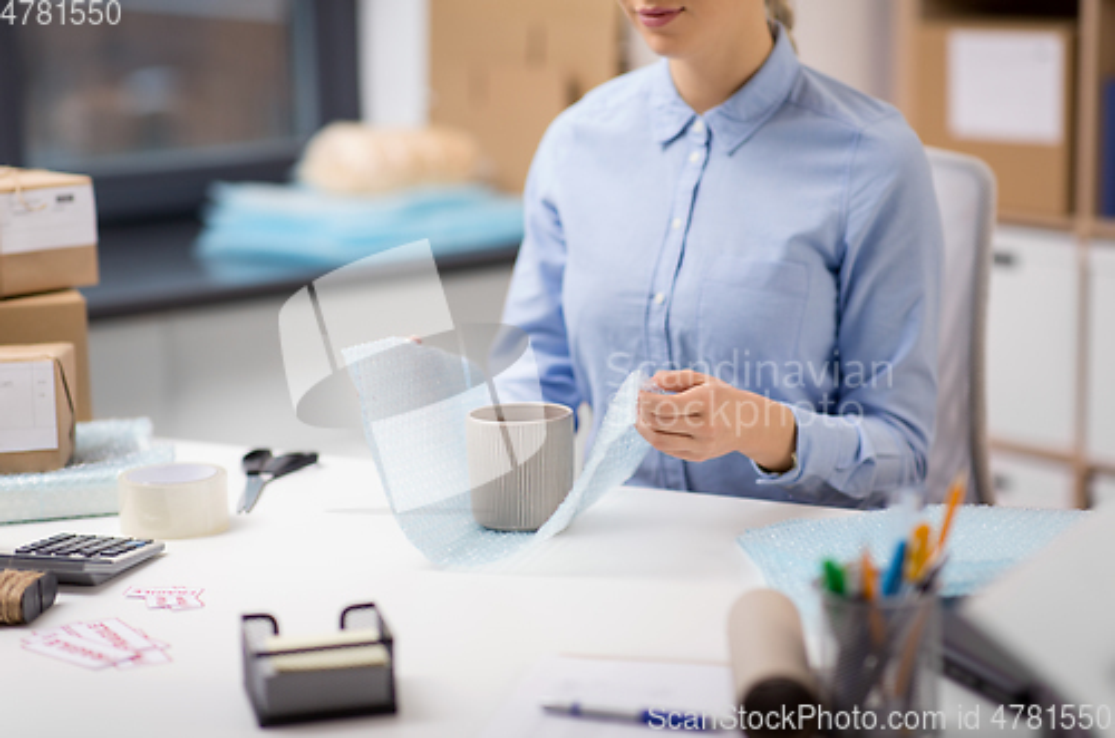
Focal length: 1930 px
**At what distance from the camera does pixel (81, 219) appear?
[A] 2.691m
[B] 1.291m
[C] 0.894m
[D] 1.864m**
[D]

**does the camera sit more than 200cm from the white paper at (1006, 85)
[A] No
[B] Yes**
[B]

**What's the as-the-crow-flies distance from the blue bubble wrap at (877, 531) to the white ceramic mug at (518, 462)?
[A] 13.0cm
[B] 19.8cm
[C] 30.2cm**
[C]

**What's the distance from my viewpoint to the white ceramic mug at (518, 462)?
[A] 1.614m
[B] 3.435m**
[A]

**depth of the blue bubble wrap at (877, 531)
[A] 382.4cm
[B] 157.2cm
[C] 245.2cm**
[B]

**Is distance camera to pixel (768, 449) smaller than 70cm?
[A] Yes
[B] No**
[B]

